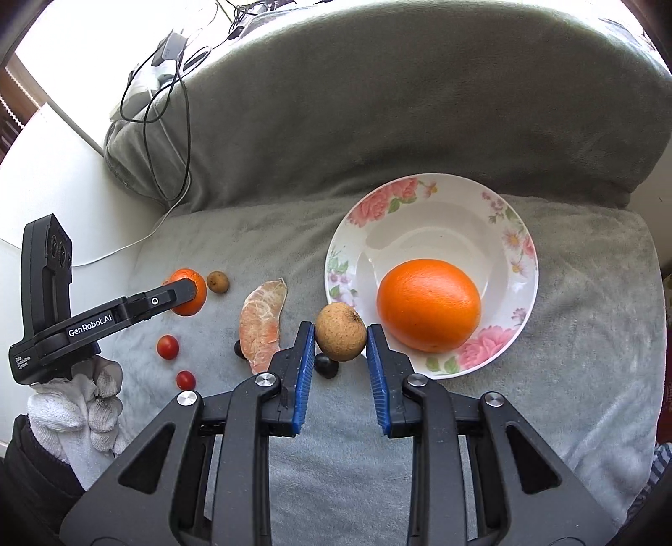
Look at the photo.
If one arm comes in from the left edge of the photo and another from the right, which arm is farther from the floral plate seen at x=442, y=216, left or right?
Left.

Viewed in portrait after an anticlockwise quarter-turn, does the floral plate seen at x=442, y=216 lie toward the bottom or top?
Top.

